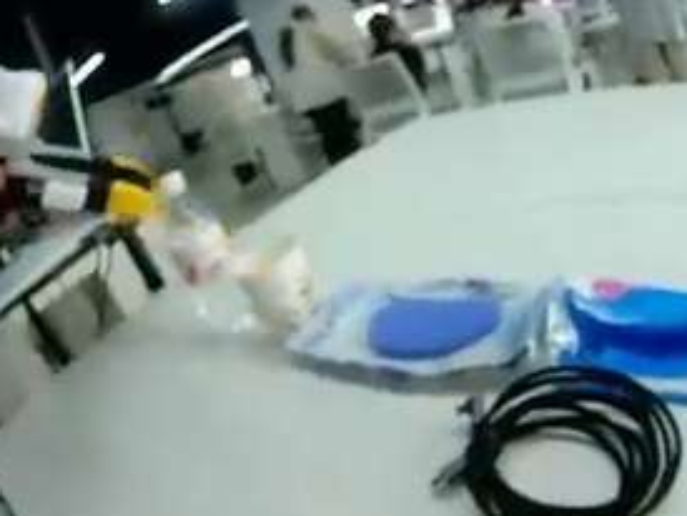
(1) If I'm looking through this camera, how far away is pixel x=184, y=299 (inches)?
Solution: 28.5 in
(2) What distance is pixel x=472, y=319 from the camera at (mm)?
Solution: 383 mm
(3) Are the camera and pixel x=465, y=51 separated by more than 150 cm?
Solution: yes
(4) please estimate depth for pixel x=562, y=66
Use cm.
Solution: 243.6 cm
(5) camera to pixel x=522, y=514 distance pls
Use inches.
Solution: 8.2 in
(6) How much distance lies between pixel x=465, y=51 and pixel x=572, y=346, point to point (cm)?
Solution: 361.5 cm
